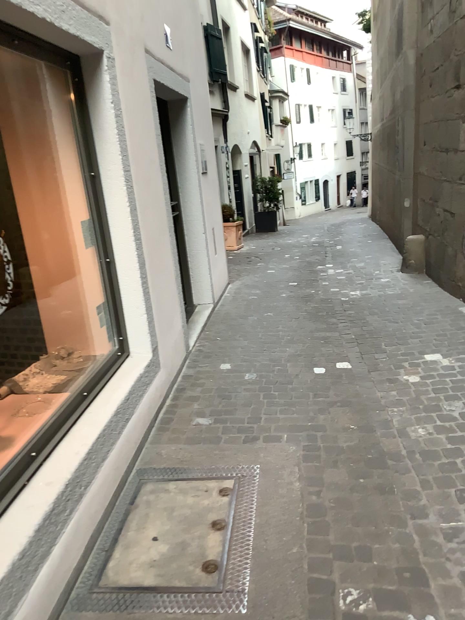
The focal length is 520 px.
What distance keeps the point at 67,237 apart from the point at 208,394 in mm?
1352

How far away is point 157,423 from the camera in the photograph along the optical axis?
122 inches

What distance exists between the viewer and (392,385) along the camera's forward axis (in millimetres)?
3348

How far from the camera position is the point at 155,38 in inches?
153

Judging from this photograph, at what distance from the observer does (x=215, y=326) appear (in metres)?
4.92

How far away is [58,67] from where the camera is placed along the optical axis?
2748 mm

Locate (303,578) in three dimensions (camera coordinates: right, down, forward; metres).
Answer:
(0.25, 0.98, 1.86)

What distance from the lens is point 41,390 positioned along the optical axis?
2.63 meters

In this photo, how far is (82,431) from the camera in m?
2.26

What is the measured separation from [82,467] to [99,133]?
69.0 inches

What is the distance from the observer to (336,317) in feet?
15.9

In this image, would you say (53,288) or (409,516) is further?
(53,288)

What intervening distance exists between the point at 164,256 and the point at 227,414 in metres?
1.19

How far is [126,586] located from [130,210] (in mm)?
1927

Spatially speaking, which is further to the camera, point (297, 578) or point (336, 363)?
point (336, 363)

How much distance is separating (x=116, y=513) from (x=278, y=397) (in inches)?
53.2

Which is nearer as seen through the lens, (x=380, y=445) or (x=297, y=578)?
(x=297, y=578)

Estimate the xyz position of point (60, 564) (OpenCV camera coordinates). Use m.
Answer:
(-0.62, 0.91, 1.84)

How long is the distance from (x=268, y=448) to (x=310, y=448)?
215 millimetres

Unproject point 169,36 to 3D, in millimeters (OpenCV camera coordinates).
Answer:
(-542, -2308, 4375)

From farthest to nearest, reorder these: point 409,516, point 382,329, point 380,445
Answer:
point 382,329 > point 380,445 > point 409,516

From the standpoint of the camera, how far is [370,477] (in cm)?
242

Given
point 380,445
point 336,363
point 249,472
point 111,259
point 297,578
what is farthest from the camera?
point 336,363
